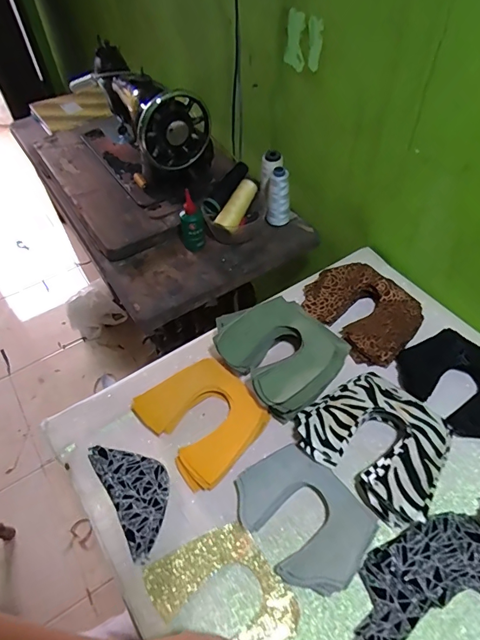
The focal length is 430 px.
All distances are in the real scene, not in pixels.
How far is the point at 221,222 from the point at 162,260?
13.3 cm

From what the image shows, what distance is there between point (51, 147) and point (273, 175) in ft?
1.965

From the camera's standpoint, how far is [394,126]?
61.8 cm

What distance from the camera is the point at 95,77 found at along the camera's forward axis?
2.976 ft

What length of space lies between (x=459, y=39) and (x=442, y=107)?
0.251 ft

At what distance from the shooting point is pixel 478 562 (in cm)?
44.6

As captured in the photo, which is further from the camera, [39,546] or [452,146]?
[39,546]

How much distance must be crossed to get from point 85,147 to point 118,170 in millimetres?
156

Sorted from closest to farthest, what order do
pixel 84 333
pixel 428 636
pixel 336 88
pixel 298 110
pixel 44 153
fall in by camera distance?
pixel 428 636, pixel 336 88, pixel 298 110, pixel 44 153, pixel 84 333

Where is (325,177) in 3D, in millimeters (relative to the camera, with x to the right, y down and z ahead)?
(161, -271, 814)

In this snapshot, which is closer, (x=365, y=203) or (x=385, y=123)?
(x=385, y=123)

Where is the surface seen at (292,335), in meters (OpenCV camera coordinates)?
(0.077, 0.022, 0.623)

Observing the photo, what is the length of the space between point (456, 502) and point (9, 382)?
4.681 feet

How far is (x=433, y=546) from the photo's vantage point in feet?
1.505

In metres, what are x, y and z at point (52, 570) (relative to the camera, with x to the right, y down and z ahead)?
(-0.495, 0.658, 1.130)

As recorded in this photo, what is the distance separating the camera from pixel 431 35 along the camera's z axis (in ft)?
1.707

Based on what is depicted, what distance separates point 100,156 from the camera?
100.2cm

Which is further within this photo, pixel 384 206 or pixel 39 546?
pixel 39 546

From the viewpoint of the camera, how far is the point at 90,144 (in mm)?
1030

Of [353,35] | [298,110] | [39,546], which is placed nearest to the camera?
[353,35]

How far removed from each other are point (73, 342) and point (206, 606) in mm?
1256

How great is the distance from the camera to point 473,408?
1.866 feet

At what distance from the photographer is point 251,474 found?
0.526 metres
